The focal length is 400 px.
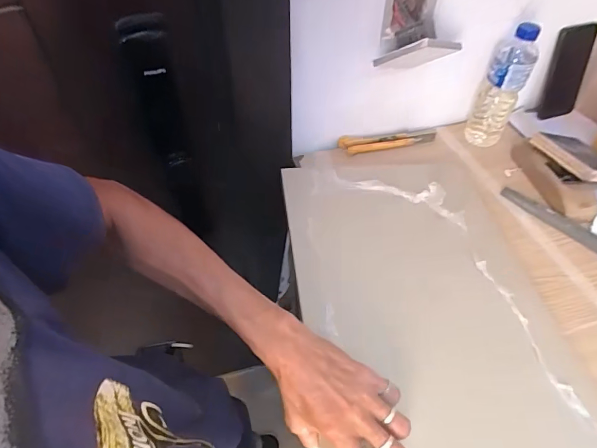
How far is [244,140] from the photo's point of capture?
2.597ft

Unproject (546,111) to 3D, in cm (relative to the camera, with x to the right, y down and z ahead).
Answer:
(53.2, -24.4, 86.9)

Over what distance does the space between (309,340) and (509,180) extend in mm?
528

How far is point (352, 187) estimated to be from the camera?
2.118 feet

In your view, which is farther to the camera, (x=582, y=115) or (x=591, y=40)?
(x=582, y=115)

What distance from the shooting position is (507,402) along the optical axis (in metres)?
0.44

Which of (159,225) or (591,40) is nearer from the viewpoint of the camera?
(159,225)

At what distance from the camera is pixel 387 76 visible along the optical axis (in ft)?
2.33

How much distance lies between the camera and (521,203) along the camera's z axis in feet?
2.23

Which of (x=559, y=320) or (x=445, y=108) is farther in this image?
(x=445, y=108)

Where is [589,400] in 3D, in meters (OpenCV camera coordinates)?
(0.314, 0.191, 0.446)

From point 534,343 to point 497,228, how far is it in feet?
0.68

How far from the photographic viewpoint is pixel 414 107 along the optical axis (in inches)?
31.92

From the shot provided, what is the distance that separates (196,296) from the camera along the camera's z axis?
401mm

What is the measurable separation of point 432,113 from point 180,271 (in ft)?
2.17

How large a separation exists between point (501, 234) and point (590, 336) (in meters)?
0.17

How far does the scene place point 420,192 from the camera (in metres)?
0.65

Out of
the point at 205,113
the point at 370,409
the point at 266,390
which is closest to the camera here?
the point at 370,409

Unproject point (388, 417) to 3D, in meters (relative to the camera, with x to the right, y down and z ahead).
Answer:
(0.080, 0.174, 0.362)

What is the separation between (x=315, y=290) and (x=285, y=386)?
16.9 centimetres

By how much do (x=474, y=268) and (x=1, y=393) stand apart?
522 mm

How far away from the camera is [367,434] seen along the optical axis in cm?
35.4

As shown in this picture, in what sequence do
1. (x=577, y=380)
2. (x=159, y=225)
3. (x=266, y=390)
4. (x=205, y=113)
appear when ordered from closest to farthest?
(x=159, y=225) < (x=577, y=380) < (x=205, y=113) < (x=266, y=390)
